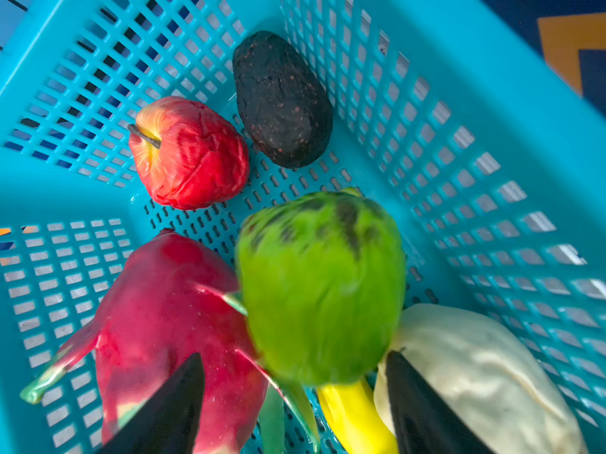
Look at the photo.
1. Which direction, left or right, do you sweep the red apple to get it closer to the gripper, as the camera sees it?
right
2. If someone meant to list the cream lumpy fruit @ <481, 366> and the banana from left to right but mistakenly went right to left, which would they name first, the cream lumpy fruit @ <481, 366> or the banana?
the cream lumpy fruit
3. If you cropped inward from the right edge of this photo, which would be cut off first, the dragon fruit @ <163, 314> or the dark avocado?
the dark avocado
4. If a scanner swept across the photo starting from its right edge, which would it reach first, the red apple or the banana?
the banana
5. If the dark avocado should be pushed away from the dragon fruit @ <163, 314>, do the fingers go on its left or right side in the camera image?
left
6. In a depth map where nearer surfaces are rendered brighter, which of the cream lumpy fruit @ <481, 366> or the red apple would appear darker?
the red apple
